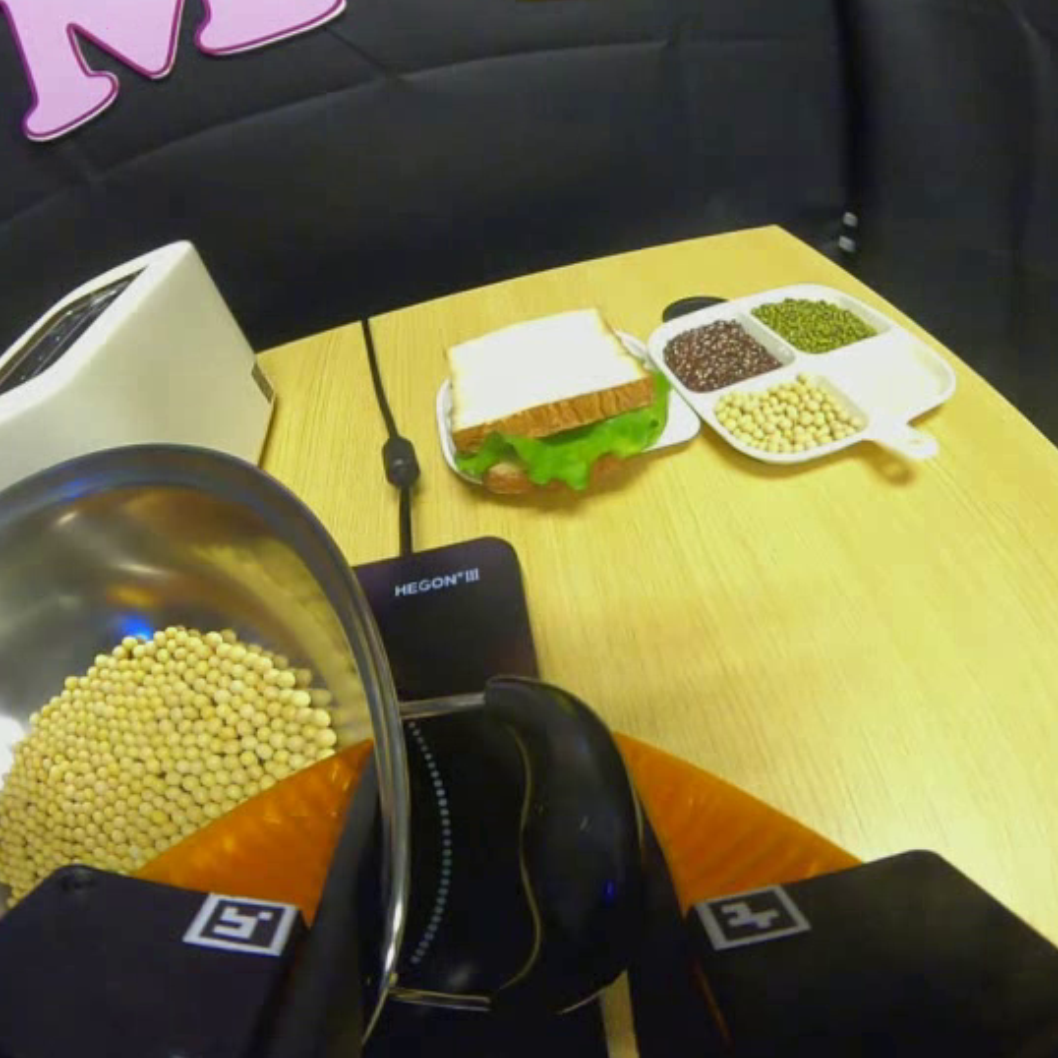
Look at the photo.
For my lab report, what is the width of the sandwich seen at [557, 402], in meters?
My estimate is 0.107 meters.

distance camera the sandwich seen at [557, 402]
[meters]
Estimated at 0.290 meters.

